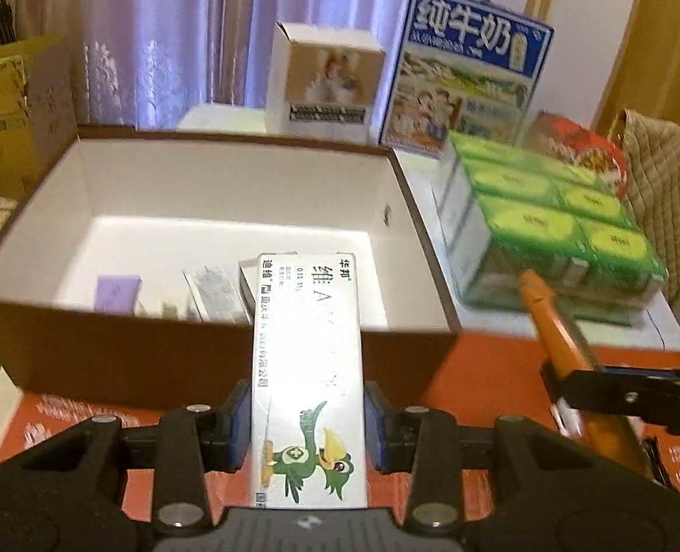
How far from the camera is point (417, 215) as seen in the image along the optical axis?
37.0 centimetres

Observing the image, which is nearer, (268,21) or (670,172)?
(670,172)

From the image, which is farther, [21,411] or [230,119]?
[230,119]

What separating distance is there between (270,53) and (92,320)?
4.670ft

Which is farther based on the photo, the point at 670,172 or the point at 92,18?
the point at 92,18

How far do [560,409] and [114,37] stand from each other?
69.54 inches

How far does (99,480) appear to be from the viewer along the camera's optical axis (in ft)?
0.209

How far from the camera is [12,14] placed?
1.166 m

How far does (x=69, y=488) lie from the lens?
0.057 meters

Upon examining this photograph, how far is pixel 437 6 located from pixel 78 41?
1.483 meters

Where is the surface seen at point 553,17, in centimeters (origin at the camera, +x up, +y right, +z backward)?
(64.0, 54.4, -84.7)

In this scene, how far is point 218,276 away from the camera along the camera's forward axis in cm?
42.7

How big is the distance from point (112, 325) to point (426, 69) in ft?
1.907

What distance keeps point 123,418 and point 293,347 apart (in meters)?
0.235

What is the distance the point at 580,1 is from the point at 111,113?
171.0 cm

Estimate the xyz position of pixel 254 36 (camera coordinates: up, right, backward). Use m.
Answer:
(0.844, -0.287, -1.340)

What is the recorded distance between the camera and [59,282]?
379mm

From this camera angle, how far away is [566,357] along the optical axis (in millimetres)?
201

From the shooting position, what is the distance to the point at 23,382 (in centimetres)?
27.8

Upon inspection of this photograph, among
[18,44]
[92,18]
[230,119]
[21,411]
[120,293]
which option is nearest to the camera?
[21,411]

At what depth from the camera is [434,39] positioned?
0.577m

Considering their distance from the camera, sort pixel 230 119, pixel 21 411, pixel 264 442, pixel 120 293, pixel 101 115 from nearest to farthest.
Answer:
pixel 264 442 → pixel 21 411 → pixel 120 293 → pixel 230 119 → pixel 101 115

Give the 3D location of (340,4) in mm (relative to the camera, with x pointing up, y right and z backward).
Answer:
(935, 15, -1288)
